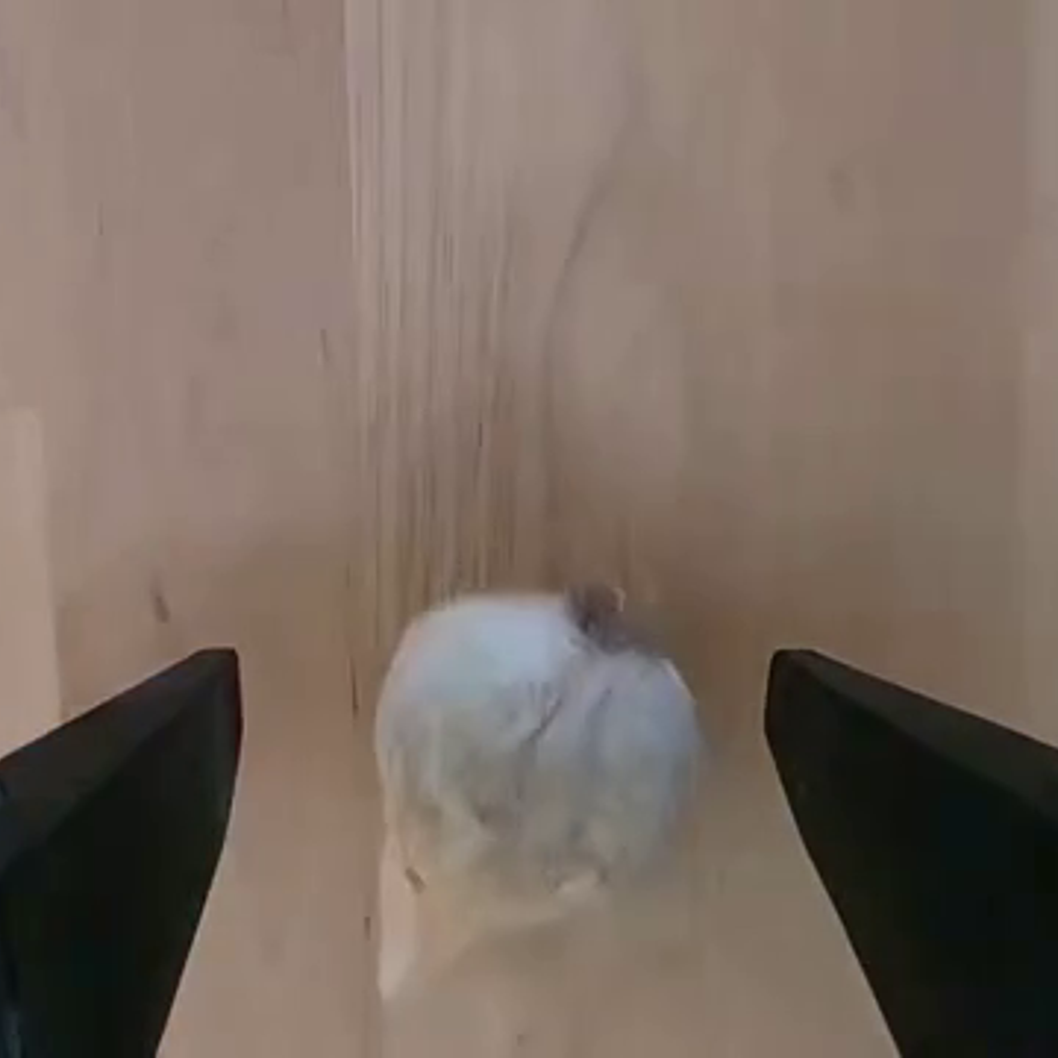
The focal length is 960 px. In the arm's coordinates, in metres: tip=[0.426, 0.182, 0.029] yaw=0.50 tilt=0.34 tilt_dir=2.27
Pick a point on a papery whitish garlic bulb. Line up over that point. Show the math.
Papery whitish garlic bulb: at (536, 715)
Spot straight below the gripper: (519, 704)
Offset right in the image ~ 0.001 m
Offset up in the image ~ 0.000 m
Image right, in the arm's axes = (cos(yaw), sin(yaw)) = (cos(0.50), sin(0.50)) = (0.878, 0.479)
Image up, in the arm's axes = (-sin(yaw), cos(yaw)) = (-0.479, 0.878)
Move = offset right * image right + offset up * image up = 0.001 * (0.878, 0.479) + 0.000 * (-0.479, 0.878) = (0.001, 0.000) m
Target = tip + move = (0.426, 0.182) + (0.001, 0.000) = (0.427, 0.182) m
Distance to move = sqrt(0.001**2 + 0.000**2) = 0.001 m
Lined up to begin with (within 0.02 m)? 0.001 < 0.02, so yes
